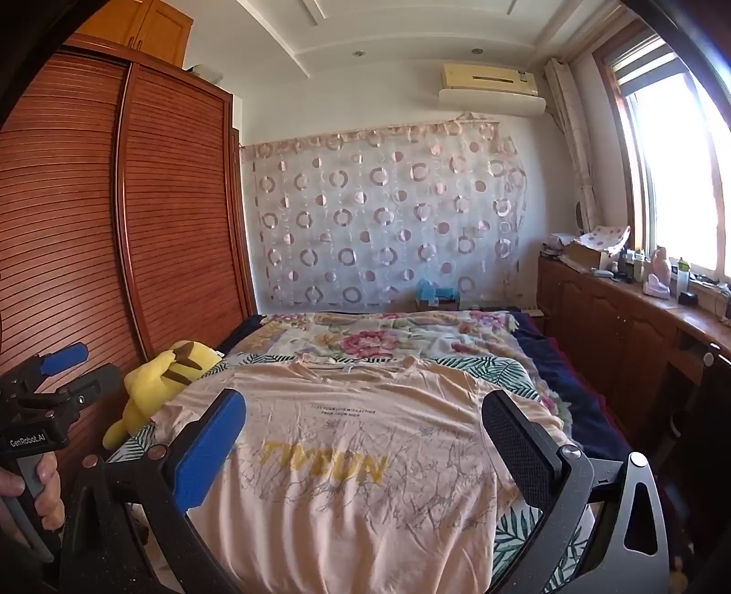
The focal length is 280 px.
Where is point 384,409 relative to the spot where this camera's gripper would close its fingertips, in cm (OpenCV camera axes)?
(2.4, 11.7, 29.4)

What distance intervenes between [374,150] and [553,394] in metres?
1.93

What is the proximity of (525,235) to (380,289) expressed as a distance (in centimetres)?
122.0

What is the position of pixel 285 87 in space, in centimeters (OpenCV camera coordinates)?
(-69.9, -189.4, 180.0)

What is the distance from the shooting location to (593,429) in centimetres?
55.3

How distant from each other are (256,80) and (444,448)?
2.63m

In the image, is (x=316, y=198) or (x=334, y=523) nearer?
(x=334, y=523)

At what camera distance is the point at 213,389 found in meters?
0.49

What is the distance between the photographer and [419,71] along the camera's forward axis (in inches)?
63.93

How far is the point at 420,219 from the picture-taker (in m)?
2.01

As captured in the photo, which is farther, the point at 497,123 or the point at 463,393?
the point at 497,123

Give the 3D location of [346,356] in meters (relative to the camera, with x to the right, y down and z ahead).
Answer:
(-0.087, 0.191, 1.164)

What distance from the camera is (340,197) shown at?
6.684 ft

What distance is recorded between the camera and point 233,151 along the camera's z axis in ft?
3.99

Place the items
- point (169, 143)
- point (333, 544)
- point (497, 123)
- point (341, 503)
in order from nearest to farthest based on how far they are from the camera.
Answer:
point (333, 544) < point (341, 503) < point (169, 143) < point (497, 123)

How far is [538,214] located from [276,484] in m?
2.31

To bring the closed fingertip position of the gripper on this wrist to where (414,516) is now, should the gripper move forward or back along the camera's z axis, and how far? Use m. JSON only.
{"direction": "forward", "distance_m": 0.108}

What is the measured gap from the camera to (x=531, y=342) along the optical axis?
1.12m

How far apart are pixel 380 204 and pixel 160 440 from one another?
2003 millimetres

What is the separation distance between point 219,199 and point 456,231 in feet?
5.26

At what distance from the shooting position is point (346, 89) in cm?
176.3

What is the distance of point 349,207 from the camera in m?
2.06

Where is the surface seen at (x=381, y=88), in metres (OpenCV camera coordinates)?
(0.106, -1.721, 1.724)

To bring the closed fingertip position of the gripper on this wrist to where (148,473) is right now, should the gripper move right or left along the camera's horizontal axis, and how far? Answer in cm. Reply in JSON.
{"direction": "left", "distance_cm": 6.5}

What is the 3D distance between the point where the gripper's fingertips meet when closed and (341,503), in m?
0.22

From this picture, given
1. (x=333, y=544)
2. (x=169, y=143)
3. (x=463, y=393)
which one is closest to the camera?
(x=333, y=544)

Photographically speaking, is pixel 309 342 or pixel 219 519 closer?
pixel 219 519
